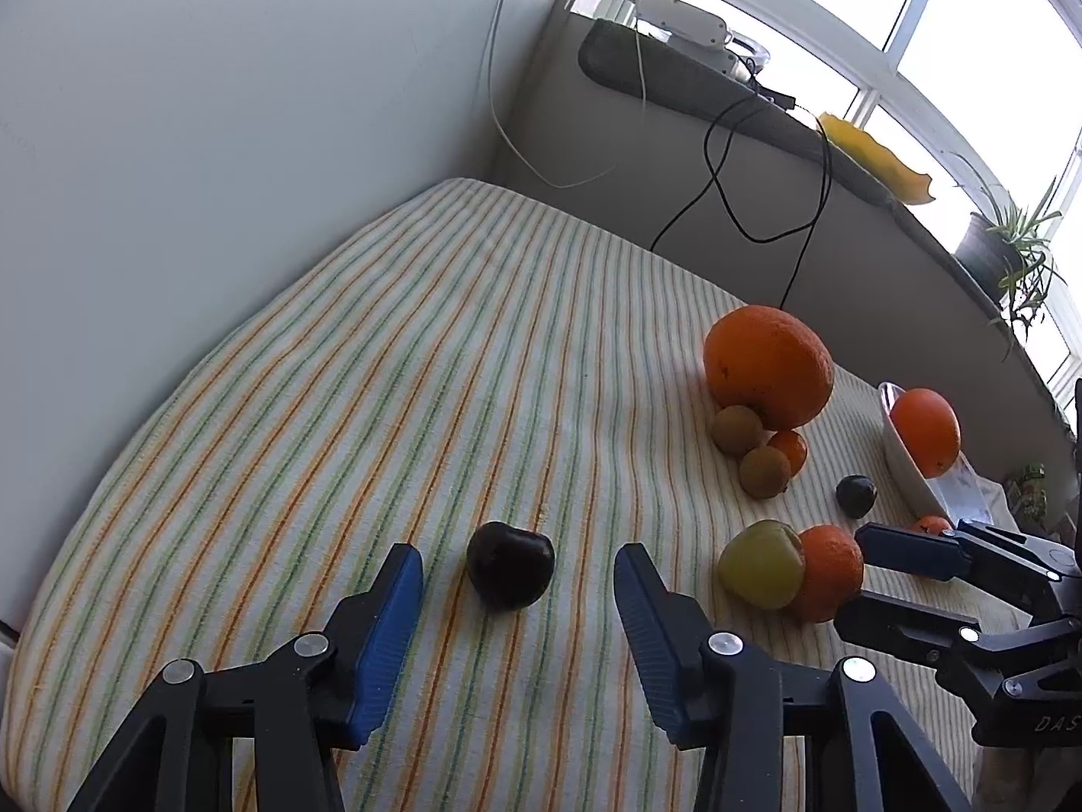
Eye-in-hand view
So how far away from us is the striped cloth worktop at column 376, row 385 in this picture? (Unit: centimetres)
roughly 16.9cm
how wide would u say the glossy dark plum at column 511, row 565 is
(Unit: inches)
roughly 0.9in
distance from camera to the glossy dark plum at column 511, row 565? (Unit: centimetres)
roughly 12.0cm
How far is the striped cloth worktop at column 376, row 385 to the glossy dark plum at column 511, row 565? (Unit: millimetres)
roughly 88mm
